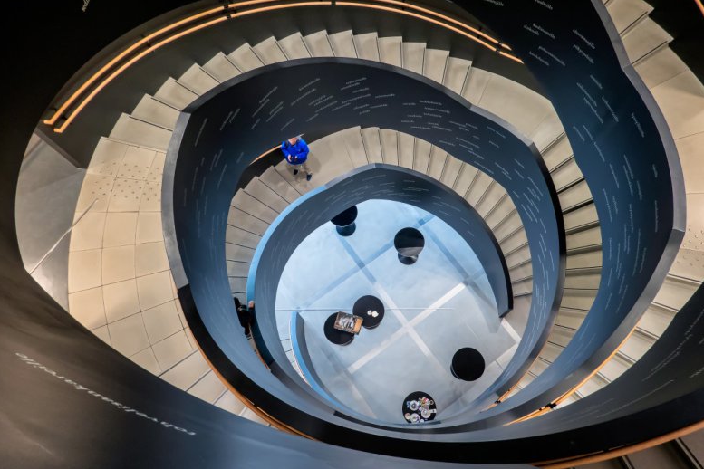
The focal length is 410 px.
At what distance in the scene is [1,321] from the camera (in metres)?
2.05

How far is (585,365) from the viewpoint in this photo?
3841mm

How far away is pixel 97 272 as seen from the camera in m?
4.99

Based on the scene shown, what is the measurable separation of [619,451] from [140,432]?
8.89 ft

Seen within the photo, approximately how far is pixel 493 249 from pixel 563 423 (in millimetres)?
6621

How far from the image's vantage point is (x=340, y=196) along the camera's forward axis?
10.1m

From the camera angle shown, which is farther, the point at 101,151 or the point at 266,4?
the point at 266,4

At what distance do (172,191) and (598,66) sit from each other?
195 inches

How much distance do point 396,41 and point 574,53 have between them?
4.14 meters

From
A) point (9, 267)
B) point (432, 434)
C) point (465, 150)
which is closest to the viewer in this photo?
point (9, 267)

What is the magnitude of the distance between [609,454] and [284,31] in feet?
26.0

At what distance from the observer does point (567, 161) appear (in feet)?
22.3

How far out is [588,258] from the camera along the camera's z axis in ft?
22.7

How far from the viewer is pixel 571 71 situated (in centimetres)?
508

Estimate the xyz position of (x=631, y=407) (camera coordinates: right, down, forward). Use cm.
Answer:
(192, 118, 276)

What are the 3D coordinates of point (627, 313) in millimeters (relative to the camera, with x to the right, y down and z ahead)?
(2776, 794, 4038)

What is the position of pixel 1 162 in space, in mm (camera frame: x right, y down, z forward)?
(-2958, -617, 3647)

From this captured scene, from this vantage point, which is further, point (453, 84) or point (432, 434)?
point (453, 84)

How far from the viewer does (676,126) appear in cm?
457

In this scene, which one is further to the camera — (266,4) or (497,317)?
(497,317)

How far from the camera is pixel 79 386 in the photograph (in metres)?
1.90

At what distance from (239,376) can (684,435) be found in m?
3.48

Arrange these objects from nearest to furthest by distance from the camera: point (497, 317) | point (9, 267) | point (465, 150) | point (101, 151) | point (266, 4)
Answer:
point (9, 267) → point (101, 151) → point (266, 4) → point (465, 150) → point (497, 317)
